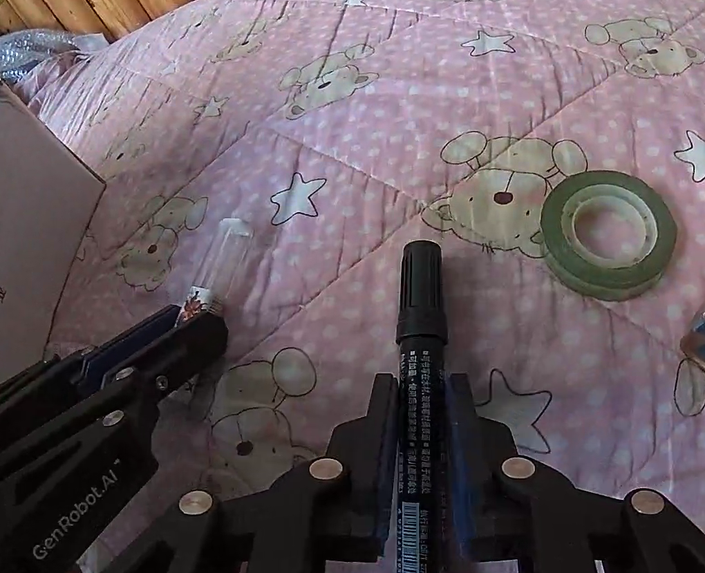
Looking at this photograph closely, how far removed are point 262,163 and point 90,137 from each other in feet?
0.85

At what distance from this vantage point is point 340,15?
10.13 inches

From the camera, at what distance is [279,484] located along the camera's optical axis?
7.7 centimetres

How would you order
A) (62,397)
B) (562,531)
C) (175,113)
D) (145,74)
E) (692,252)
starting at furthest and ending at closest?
1. (145,74)
2. (175,113)
3. (62,397)
4. (692,252)
5. (562,531)

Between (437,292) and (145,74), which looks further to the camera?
(145,74)

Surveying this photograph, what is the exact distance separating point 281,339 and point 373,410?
0.06m

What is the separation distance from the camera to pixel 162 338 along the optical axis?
14.2 cm

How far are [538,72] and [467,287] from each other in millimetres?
118

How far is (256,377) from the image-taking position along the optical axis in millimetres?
155

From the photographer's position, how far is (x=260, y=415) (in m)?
0.15

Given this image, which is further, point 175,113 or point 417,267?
point 175,113

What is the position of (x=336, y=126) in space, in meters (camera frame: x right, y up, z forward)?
(-0.010, 0.078, 0.199)

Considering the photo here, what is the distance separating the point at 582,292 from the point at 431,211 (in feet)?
0.21

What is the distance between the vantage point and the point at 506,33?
0.19m

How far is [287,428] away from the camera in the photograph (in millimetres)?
141

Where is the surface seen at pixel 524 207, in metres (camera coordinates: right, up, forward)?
(0.062, 0.029, 0.144)

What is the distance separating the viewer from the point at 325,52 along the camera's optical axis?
0.777 feet

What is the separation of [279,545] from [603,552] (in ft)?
0.19

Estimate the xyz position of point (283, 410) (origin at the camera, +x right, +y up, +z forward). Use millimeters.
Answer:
(-25, -43, 145)

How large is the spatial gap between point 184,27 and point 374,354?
0.43m

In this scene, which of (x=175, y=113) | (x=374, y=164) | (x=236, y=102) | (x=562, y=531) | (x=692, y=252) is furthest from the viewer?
(x=175, y=113)

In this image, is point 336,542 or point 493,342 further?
point 493,342

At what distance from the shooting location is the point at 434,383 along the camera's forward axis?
0.12 meters
